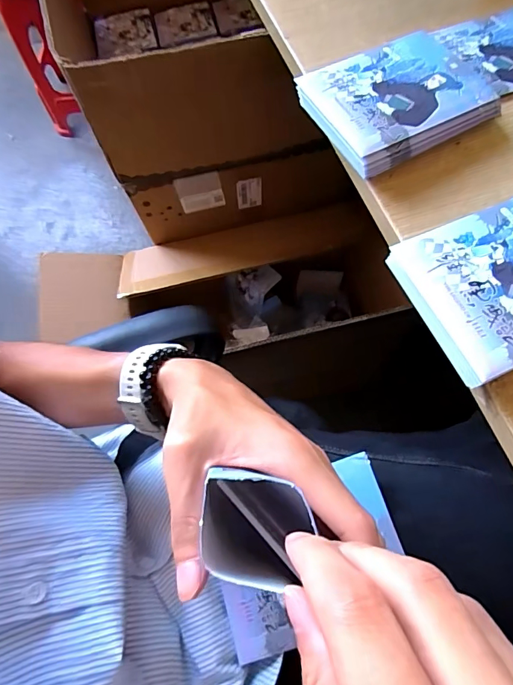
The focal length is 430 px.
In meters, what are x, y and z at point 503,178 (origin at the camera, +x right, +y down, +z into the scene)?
(0.208, -0.138, 0.335)

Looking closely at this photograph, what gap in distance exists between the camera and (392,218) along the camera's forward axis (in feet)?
1.101

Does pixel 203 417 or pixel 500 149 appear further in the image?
pixel 500 149

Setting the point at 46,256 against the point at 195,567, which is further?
the point at 46,256

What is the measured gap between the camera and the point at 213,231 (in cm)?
82.7

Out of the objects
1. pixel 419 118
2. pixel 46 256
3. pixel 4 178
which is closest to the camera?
pixel 419 118

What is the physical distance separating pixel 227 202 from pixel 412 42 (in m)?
0.448

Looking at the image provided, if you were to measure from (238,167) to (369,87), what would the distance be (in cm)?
37.0

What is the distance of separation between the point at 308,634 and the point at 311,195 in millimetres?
737

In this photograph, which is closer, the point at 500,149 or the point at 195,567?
the point at 195,567

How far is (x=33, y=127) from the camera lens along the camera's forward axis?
1.495m

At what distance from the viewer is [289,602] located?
0.484ft

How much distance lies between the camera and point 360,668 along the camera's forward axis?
10.9cm

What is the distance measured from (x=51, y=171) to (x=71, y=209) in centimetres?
23.0

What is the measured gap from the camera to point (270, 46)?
1.609ft

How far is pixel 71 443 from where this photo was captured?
33.0cm

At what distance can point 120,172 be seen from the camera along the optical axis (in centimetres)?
65.9

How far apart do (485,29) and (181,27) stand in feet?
2.286

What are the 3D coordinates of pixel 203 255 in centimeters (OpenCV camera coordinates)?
(-9.6, -16.6, 78.7)

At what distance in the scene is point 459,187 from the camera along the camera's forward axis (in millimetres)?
338

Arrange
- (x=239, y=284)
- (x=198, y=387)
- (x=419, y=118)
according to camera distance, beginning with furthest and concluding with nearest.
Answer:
(x=239, y=284)
(x=419, y=118)
(x=198, y=387)

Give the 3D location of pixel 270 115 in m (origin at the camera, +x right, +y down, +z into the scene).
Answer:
(0.021, -0.339, 0.603)

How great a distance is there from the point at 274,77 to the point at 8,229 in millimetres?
1082
